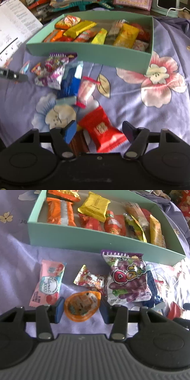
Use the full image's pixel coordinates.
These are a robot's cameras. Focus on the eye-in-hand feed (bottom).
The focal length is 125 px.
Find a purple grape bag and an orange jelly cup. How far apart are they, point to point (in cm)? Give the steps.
Purple grape bag: pixel (126, 279), depth ≈ 20.6 cm
Orange jelly cup: pixel (82, 307), depth ≈ 13.5 cm
Offset in the image plane ≈ 8.2 cm
Depth offset = 20.6 - 13.5 = 7.1 cm
Straight-line distance = sqrt(offset in the image plane^2 + depth offset^2) = sqrt(8.2^2 + 7.1^2) = 10.8 cm
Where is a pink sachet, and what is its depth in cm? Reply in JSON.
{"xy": [49, 283], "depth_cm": 17.5}
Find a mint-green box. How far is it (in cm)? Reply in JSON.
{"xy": [96, 241], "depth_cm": 20.9}
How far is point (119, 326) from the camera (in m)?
0.070
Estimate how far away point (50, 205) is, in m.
0.253
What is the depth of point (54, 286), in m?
0.175
